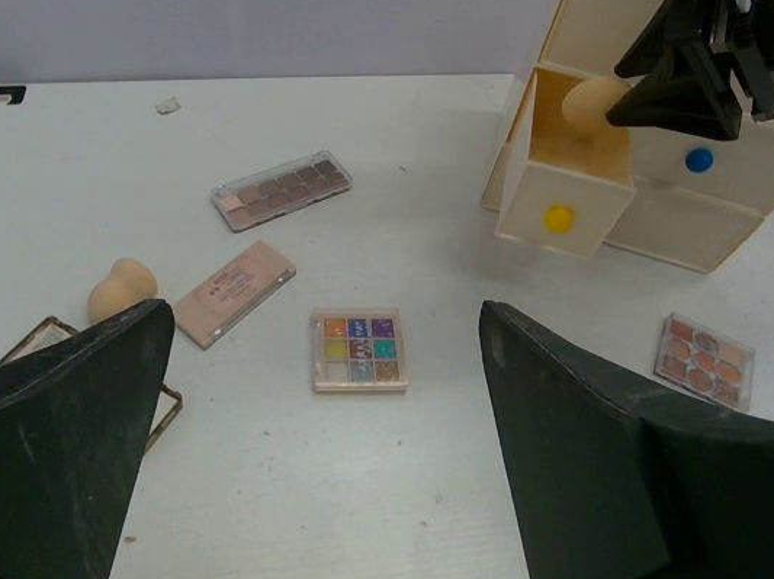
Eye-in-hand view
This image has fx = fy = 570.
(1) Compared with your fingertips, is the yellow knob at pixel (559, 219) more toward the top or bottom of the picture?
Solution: top
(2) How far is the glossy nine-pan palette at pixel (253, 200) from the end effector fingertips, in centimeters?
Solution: about 40.3 cm
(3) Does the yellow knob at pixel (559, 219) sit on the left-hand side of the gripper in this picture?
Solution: no
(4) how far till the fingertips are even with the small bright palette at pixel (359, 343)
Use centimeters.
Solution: about 14.7 cm
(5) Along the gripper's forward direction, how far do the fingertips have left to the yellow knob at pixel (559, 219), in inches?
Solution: about 7.4 in
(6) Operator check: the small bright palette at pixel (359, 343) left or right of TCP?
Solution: right
